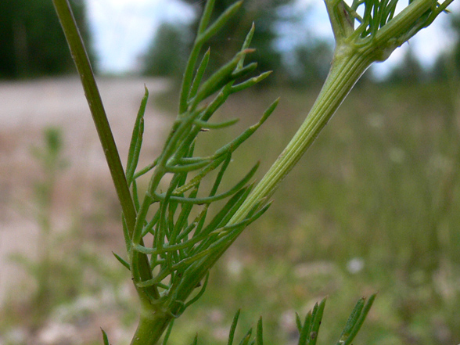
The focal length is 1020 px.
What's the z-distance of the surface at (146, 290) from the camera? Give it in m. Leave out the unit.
0.123
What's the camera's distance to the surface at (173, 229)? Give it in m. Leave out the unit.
0.132
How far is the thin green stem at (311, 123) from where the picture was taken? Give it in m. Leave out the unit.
0.124
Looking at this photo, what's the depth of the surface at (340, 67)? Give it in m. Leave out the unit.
0.129
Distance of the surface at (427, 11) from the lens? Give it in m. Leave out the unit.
0.129
